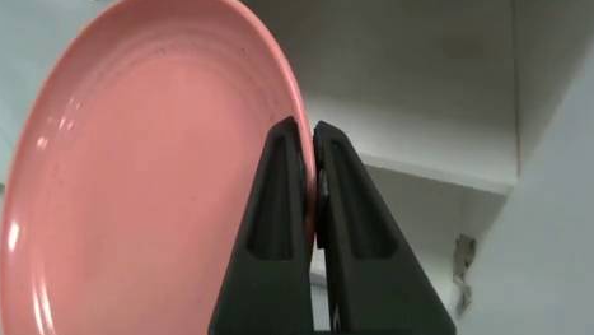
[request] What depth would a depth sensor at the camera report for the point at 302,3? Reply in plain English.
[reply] Estimated at 648 mm.
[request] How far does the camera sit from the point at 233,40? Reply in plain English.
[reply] 150 mm.
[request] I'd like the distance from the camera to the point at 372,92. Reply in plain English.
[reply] Somewhere near 495 mm.
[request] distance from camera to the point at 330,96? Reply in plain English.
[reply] 495 mm from the camera.
